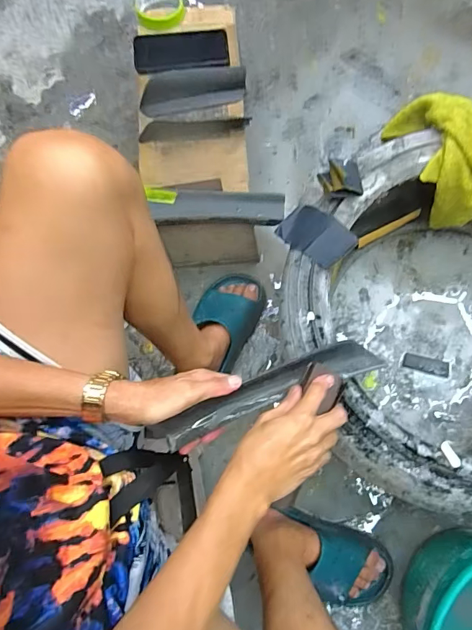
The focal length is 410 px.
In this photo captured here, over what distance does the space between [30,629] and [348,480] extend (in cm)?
50.7

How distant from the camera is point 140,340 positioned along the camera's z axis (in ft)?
2.74

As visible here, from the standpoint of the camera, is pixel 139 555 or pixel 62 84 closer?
pixel 139 555

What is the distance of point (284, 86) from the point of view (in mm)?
975

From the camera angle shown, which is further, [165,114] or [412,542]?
[165,114]

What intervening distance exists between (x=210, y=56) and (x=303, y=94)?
0.876 feet

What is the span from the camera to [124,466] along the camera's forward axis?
46.2cm

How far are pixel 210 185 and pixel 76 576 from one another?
0.56 meters

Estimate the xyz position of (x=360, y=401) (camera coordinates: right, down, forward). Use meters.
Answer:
(0.172, 0.118, 0.518)

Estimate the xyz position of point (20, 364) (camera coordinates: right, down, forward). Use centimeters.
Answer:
(-19.0, 5.1, 43.0)

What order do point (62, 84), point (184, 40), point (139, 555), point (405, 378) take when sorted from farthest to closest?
point (62, 84) → point (184, 40) → point (405, 378) → point (139, 555)

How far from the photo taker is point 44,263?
0.43 m

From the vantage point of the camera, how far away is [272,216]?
0.68 meters

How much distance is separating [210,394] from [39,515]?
0.584 feet

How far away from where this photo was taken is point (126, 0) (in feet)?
3.61

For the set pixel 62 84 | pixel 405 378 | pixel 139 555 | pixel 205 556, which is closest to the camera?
pixel 205 556

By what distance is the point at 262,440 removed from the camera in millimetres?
401

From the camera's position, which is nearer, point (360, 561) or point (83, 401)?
point (83, 401)

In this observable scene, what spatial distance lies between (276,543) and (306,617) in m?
0.14

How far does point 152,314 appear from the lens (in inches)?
22.05

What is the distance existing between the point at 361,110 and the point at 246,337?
579 mm

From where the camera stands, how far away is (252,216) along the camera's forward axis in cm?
68.4

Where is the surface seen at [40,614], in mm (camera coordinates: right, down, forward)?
(-144, 235, 337)
